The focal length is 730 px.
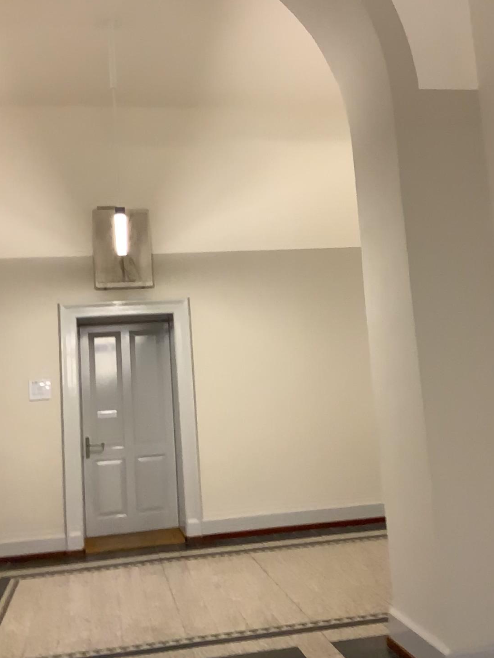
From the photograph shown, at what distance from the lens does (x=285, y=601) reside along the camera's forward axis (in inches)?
200

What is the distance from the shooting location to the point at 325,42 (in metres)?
4.27

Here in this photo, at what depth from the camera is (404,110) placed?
3.77 m

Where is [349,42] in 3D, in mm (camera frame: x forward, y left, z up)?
(4066, -586, 1636)

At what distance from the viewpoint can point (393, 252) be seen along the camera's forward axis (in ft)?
12.5

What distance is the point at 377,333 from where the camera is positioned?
3.98 metres

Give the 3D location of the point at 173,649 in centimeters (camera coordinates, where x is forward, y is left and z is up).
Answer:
(444, 44, -191)

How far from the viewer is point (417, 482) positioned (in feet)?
12.8

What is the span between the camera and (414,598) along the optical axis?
3.95 metres

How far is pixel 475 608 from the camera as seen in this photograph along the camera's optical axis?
3.61 meters

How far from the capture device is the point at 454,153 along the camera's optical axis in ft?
12.5

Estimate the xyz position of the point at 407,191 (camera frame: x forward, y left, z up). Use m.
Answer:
(3.75, -0.83, 0.72)

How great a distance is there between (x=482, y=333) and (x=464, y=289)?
0.24 metres
